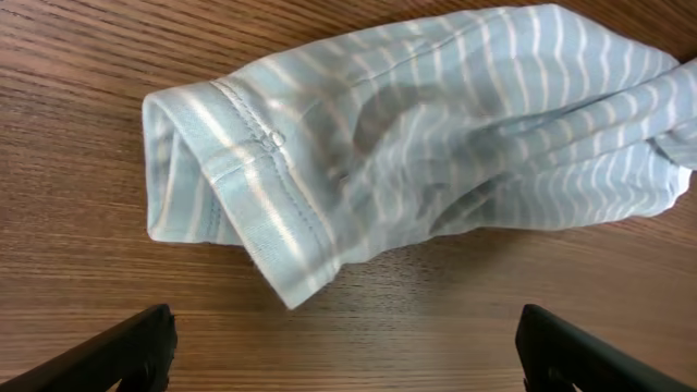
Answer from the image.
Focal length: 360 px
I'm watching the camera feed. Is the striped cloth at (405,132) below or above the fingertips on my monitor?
above
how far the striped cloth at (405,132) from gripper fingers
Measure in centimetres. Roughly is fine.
7
